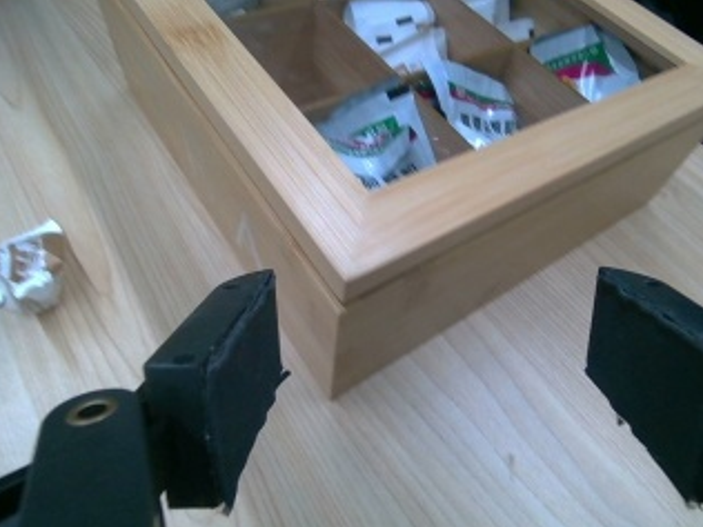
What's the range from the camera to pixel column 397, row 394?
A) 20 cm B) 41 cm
A

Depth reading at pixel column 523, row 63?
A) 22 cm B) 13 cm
A

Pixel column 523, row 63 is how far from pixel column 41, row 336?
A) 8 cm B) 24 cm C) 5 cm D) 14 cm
B

